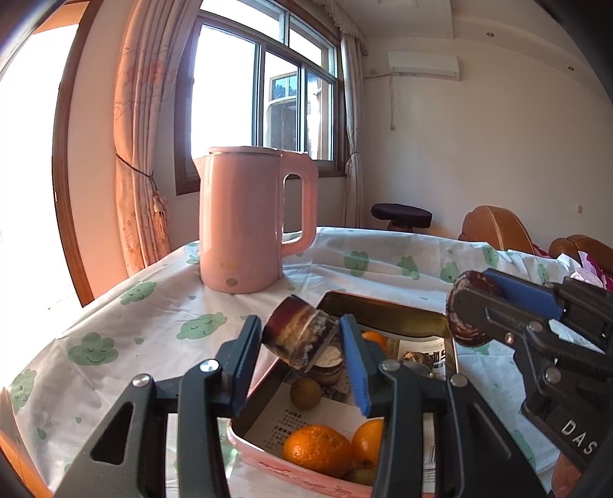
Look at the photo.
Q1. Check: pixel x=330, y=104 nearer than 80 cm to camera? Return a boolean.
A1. false

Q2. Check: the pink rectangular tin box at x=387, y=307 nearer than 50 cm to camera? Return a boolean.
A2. true

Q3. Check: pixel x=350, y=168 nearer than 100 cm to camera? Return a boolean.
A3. false

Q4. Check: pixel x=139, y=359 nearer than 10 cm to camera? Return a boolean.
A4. false

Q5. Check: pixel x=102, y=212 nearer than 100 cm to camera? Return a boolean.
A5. true

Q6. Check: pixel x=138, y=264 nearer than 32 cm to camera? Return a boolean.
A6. false

